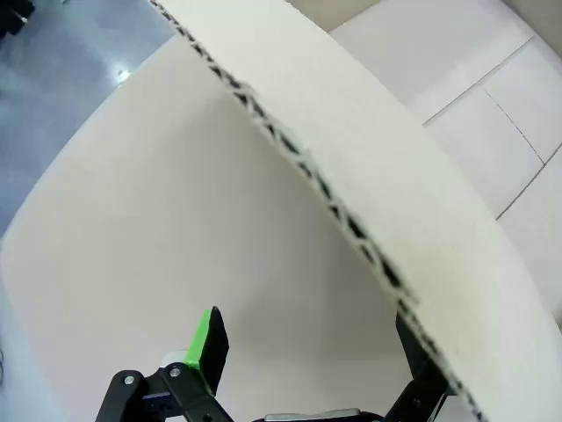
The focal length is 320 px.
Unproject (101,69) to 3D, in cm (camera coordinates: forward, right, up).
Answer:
(154.9, -105.6, 86.4)

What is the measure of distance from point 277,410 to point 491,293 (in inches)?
8.09

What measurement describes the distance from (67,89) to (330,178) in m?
2.173

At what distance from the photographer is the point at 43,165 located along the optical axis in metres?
1.560

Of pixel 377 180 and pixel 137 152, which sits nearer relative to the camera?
pixel 377 180

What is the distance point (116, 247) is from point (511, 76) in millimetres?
422

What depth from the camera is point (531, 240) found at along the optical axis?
0.668ft

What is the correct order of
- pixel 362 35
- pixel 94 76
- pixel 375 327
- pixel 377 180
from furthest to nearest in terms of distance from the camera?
pixel 94 76, pixel 362 35, pixel 375 327, pixel 377 180

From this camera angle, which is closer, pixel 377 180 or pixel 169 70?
pixel 377 180

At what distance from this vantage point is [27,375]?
0.313m

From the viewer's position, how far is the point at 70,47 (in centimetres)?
168.0

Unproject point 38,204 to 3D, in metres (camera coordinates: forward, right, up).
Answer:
(0.332, -0.315, 0.013)

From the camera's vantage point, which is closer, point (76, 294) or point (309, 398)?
point (309, 398)

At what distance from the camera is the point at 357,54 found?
0.257m

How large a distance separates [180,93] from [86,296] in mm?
238

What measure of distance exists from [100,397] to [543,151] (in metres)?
0.515

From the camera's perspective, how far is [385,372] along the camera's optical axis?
0.729 ft

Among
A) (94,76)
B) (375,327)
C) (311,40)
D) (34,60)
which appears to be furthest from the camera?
(34,60)

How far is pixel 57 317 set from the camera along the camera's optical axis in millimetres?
304

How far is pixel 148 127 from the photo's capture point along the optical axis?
299 millimetres

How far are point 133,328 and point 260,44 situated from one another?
0.893 feet

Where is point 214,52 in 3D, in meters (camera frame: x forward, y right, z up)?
(0.141, -0.032, 0.080)

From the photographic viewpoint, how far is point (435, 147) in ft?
0.429
